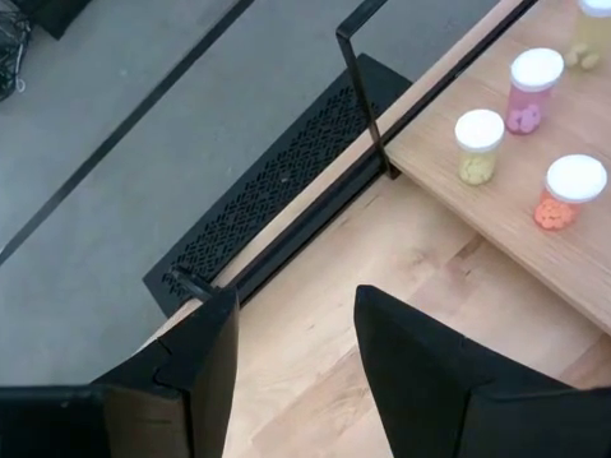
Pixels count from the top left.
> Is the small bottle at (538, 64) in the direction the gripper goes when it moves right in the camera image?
yes
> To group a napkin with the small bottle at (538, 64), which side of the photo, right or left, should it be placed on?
right
